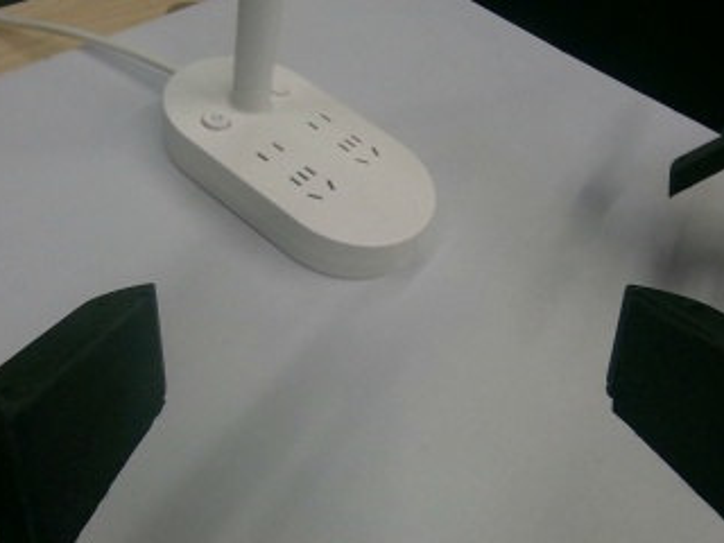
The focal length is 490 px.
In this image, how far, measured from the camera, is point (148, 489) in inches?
7.49

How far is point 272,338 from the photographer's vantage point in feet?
0.80

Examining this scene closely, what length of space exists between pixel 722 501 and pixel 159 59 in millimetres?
350

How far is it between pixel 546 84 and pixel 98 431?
1.595 feet

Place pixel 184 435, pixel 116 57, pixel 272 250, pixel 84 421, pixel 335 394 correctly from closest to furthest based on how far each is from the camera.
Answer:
pixel 84 421 < pixel 184 435 < pixel 335 394 < pixel 272 250 < pixel 116 57

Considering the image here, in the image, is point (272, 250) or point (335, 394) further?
point (272, 250)

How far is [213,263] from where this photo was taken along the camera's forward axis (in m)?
0.26

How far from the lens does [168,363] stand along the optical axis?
0.724 feet

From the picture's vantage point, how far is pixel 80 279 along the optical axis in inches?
9.13

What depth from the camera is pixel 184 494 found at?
0.633ft

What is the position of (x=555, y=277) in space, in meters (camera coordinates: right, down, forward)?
(0.123, 0.004, 0.319)

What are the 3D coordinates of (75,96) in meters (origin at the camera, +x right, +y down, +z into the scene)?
(-0.181, -0.111, 0.300)

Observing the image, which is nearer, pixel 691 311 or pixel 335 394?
pixel 691 311

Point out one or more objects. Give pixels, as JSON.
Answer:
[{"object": "white cable", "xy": [39, 26]}]

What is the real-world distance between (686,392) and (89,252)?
0.25m

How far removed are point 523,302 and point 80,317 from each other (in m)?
0.27

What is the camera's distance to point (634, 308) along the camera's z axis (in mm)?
86

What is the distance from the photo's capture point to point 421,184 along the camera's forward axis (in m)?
0.29
